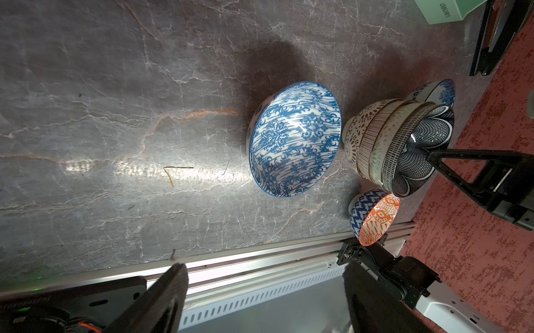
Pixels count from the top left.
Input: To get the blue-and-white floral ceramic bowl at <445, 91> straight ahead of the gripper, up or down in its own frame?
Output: up
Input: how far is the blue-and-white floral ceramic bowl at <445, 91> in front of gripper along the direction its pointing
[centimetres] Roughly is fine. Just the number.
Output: 28
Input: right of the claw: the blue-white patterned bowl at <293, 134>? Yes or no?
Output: Yes.
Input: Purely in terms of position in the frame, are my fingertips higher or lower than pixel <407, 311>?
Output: Higher.
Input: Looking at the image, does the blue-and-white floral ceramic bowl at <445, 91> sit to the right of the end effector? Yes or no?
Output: Yes.
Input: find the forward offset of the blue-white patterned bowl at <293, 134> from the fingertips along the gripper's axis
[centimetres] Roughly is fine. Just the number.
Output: 17
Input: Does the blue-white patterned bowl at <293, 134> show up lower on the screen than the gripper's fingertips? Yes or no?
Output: No.
